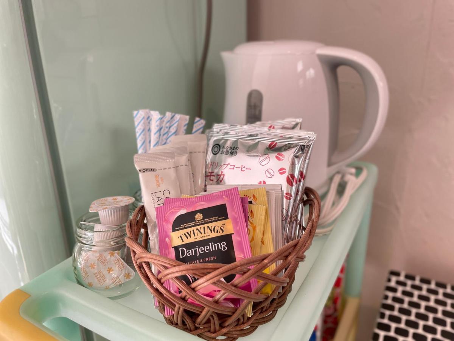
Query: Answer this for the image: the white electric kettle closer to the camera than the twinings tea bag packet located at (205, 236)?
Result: no
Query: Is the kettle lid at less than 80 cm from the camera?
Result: yes
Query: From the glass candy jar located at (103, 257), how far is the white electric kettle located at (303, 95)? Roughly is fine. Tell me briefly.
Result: Roughly 28 cm.
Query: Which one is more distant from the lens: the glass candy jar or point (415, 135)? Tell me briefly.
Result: That's point (415, 135).
